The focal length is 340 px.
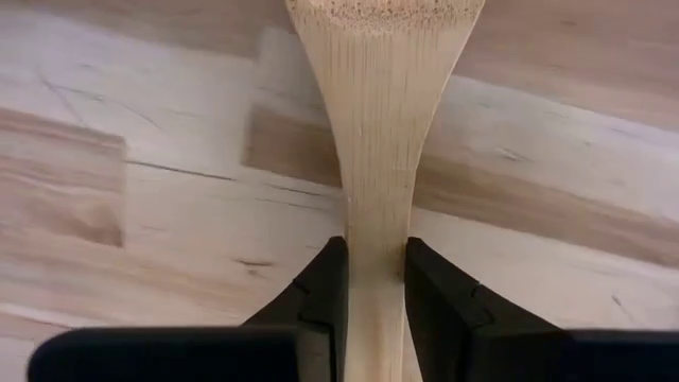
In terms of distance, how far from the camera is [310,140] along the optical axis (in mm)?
111

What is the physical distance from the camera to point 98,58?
10.4cm

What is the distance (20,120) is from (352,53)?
112 mm

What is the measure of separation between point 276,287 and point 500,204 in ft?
0.285

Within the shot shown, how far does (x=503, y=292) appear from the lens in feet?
0.422

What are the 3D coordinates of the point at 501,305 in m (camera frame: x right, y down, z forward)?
(0.029, 0.020, 0.063)

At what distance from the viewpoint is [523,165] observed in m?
0.110

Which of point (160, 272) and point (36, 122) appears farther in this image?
point (160, 272)

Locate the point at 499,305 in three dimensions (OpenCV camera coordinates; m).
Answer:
(0.029, 0.020, 0.063)

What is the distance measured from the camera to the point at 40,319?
0.145m

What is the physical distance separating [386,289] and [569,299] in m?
0.075

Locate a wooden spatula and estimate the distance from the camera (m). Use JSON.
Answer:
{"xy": [379, 126], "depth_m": 0.095}

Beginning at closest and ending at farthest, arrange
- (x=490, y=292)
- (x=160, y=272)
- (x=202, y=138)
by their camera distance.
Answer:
(x=490, y=292) < (x=202, y=138) < (x=160, y=272)

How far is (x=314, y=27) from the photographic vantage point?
0.293 ft

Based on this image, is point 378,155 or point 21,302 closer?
point 378,155

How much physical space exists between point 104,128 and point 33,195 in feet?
0.135

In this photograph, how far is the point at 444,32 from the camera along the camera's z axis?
0.088 metres

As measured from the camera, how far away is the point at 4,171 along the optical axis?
12.0 centimetres
